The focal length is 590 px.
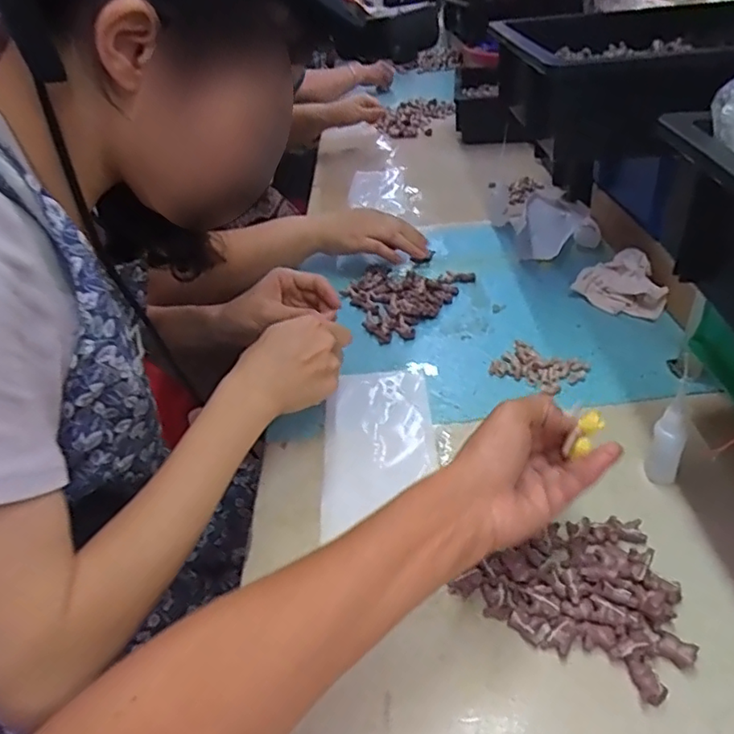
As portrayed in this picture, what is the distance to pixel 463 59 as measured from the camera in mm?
1816

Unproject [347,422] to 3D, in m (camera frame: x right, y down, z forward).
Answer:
(-0.018, 0.052, 0.549)

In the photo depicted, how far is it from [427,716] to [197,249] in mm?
440

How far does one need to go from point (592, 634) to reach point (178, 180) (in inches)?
15.80

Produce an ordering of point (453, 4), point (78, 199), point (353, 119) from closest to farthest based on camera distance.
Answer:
point (78, 199) → point (353, 119) → point (453, 4)

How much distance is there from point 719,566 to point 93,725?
1.273 ft

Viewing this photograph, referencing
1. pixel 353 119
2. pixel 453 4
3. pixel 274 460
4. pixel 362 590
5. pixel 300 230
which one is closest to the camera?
pixel 362 590

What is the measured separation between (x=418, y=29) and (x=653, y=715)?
1.520 ft

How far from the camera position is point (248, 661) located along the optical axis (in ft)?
0.850

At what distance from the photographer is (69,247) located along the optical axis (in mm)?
369

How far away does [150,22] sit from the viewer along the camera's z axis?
32.7cm

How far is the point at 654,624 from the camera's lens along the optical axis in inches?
14.53

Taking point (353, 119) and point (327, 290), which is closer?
point (327, 290)

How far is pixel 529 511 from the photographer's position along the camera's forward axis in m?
0.351

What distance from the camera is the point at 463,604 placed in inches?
15.71

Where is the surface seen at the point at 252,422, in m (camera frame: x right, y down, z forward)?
(-0.089, 0.043, 0.455)

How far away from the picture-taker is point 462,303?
709 mm

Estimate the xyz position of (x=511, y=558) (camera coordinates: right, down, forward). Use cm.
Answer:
(10.0, 13.2, 40.5)

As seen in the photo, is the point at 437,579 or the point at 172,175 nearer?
the point at 437,579

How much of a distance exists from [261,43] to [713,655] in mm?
473

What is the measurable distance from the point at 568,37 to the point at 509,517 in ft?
2.061

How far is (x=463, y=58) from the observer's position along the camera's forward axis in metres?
1.811

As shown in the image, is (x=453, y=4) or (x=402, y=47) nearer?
(x=402, y=47)
